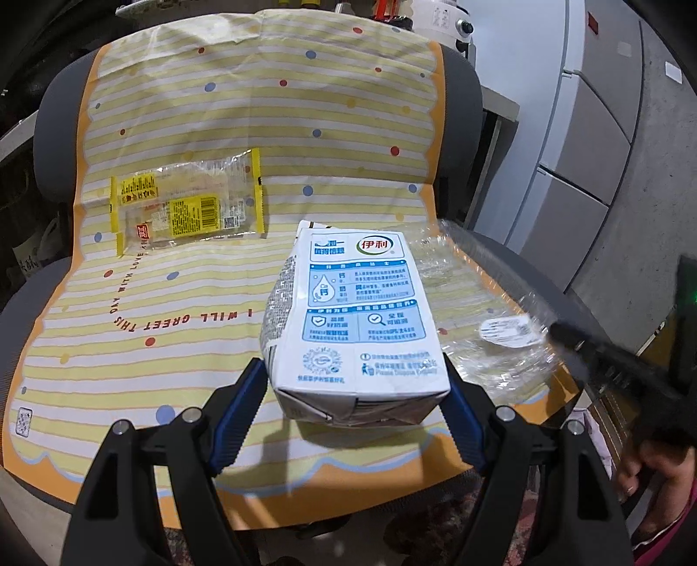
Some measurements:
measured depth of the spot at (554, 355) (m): 0.22
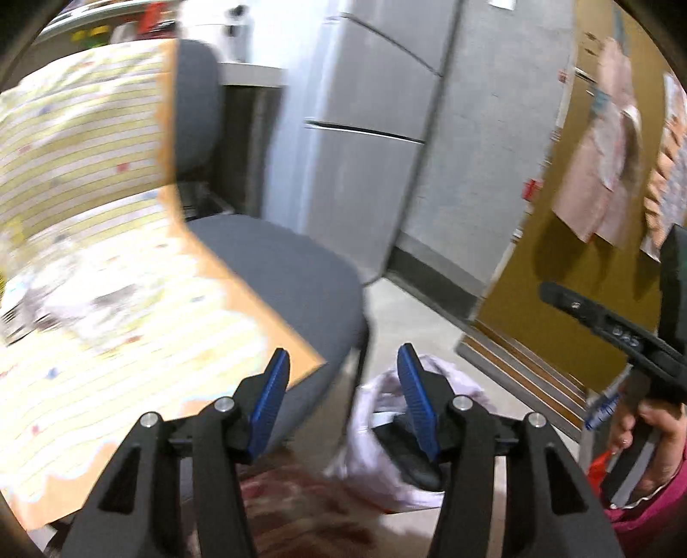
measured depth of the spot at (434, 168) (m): 0.90
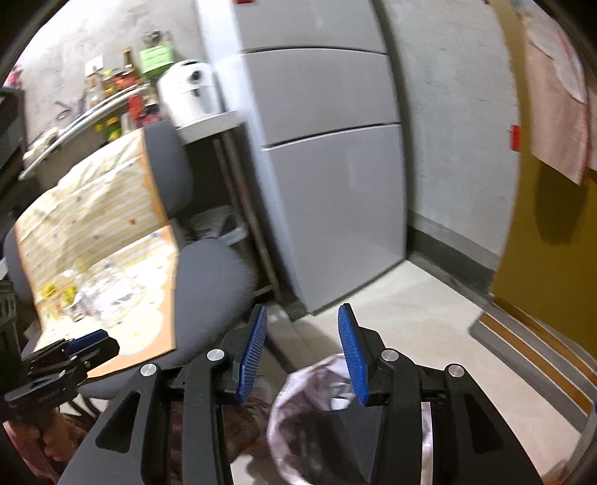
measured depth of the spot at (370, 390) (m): 0.06
